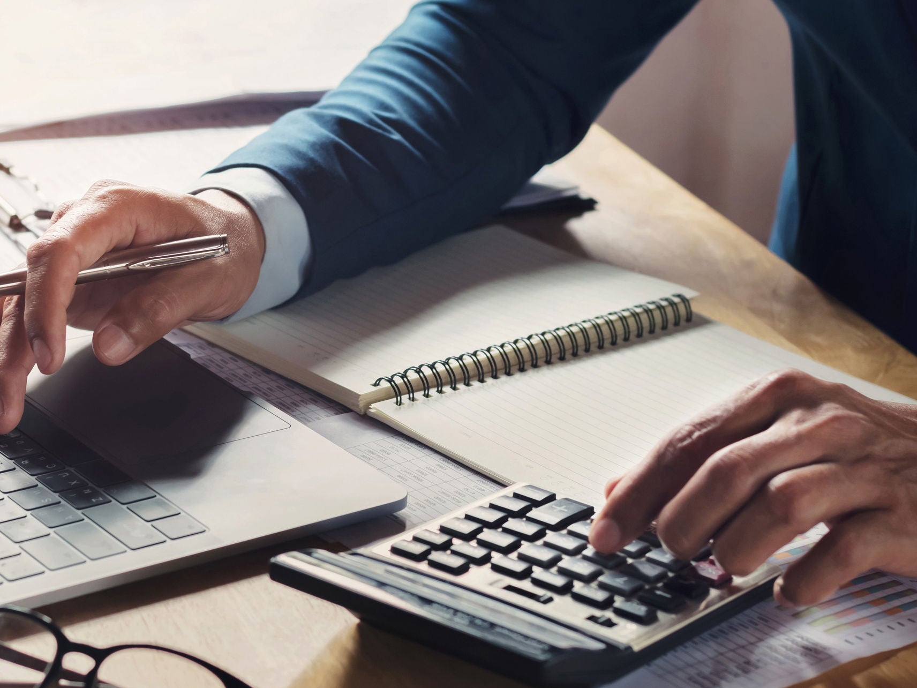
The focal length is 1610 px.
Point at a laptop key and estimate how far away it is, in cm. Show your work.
Position in the image: (124, 526)
Endpoints: (90, 509), (161, 543)
Size in the image = √((161 − 90)² + (543 − 509)²) = 79 px
Physical size ≈ 2.7 cm
Depth = focal length × physical size / size in the image = 1610 × 2.7 / 79 = 55.0 cm
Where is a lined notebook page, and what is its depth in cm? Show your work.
Position in the image: (432, 310)
Endpoints: (204, 337), (691, 293)
Size in the image = √((691 − 204)² + (337 − 293)²) = 489 px
Physical size ≈ 22.5 cm
Depth = focal length × physical size / size in the image = 1610 × 22.5 / 489 = 74.1 cm
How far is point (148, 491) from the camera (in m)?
0.574
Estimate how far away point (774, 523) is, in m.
0.532
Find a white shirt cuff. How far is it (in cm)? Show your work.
Position in the image: (275, 231)
Endpoints: (250, 167), (286, 299)
Size in the image = √((286 − 250)² + (299 − 167)²) = 137 px
Physical size ≈ 6.2 cm
Depth = focal length × physical size / size in the image = 1610 × 6.2 / 137 = 72.9 cm
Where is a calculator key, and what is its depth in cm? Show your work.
Position in the image: (561, 513)
Endpoints: (525, 516), (592, 509)
Size in the image = √((592 − 525)² + (516 − 509)²) = 67 px
Physical size ≈ 2.3 cm
Depth = focal length × physical size / size in the image = 1610 × 2.3 / 67 = 55.3 cm
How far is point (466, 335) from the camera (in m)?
0.709
